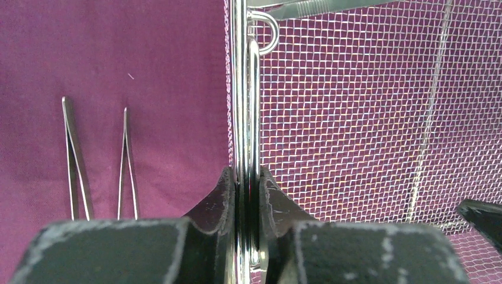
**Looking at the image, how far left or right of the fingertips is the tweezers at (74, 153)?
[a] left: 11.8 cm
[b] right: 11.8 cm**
[a] left: 11.8 cm

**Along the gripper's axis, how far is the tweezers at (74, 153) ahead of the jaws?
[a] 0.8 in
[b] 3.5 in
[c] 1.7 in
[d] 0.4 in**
[a] 0.8 in

